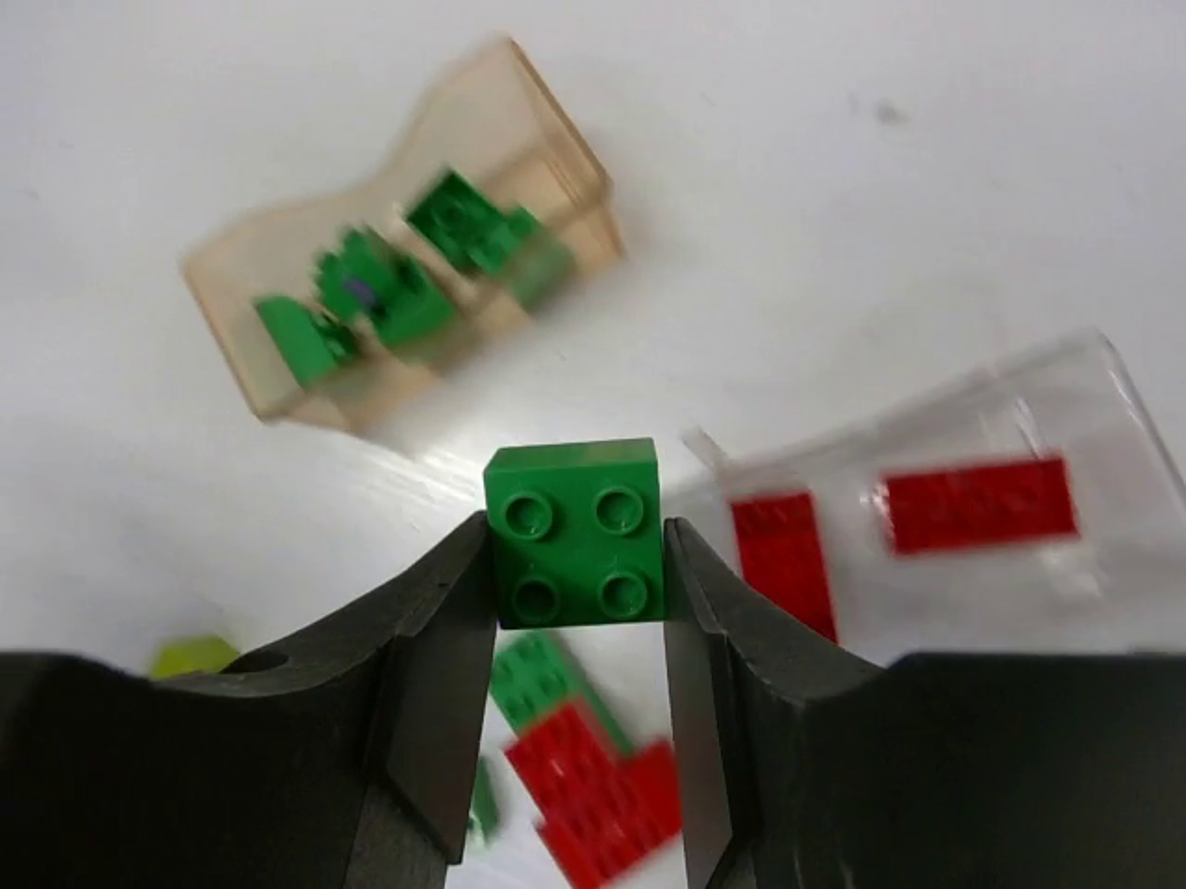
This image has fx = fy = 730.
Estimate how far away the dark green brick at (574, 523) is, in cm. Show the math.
True span: about 3.4 cm
Edges: (569, 443), (581, 624)
Span in pixels = sqrt((581 - 569)^2 + (624 - 443)^2) = 181 px
Distance = focal length * true span / span in pixels = 730 * 3.4 / 181 = 13.7 cm
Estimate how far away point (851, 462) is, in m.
0.30
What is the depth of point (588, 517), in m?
0.13
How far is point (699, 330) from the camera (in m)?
0.32
